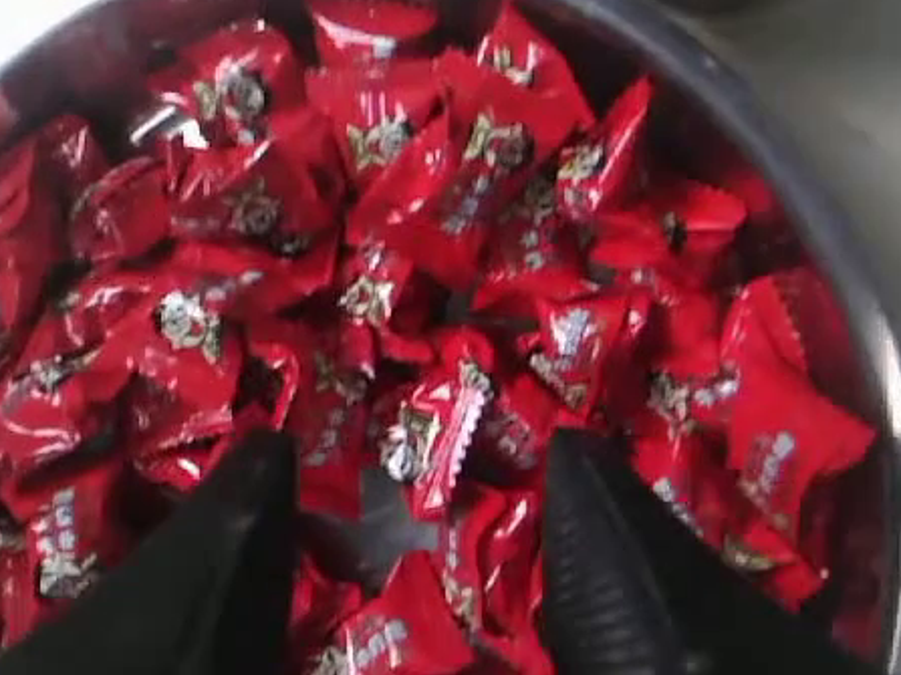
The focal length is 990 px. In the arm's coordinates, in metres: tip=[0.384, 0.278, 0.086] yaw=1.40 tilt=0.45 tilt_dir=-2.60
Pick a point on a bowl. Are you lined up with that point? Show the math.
Bowl: at (69, 55)
Spot straight below the gripper: (543, 385)
Gap right in the image ≈ -0.107 m
Gap up in the image ≈ 0.068 m
Image right, in the arm's axes = (cos(yaw), sin(yaw)) = (cos(1.40), sin(1.40)) = (0.170, 0.985)
Image up, in the arm's axes = (-sin(yaw), cos(yaw)) = (-0.985, 0.170)
Move = gap right × image right + gap up × image up = -0.107 × (0.170, 0.985) + 0.068 × (-0.985, 0.170) = (-0.085, -0.094) m
Target = tip + move = (0.384, 0.278) + (-0.085, -0.094) = (0.299, 0.184) m
Distance to move = √((-0.085)² + (-0.094)²) = 0.127 m
Lined up (within 0.02 m)? 0.127 ≥ 0.02, so no
